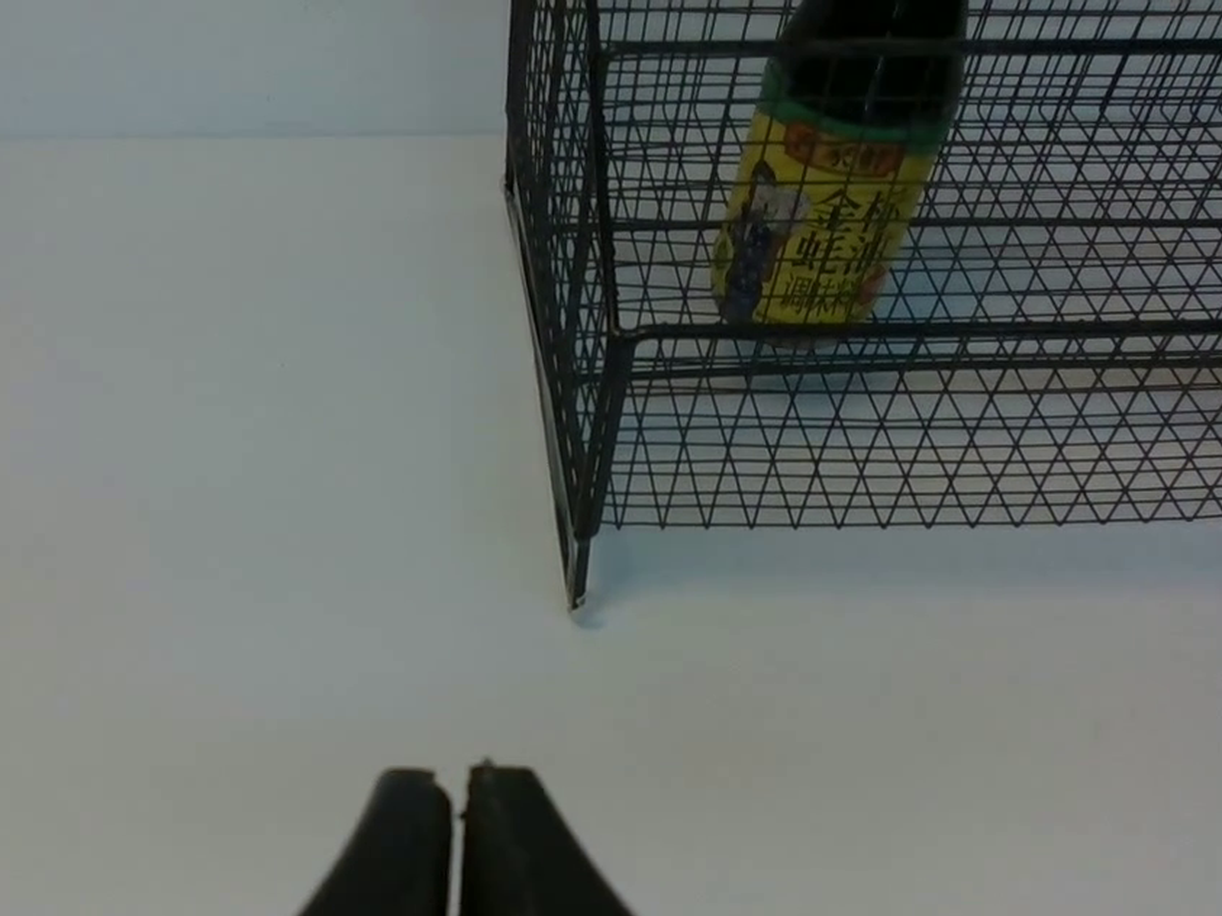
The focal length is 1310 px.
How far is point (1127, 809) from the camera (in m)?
0.37
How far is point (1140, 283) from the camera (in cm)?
52.0
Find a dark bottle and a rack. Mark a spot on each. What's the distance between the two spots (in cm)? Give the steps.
Dark bottle: at (855, 106), depth ≈ 36.5 cm
Rack: at (895, 415), depth ≈ 46.7 cm
Gap across the image ≈ 8.9 cm
Depth gap = 46.7 − 36.5 = 10.2 cm
Straight-line distance = √(gap across the image² + depth gap²) = √(8.9² + 10.2²) = 13.5 cm
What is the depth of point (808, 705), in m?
0.38
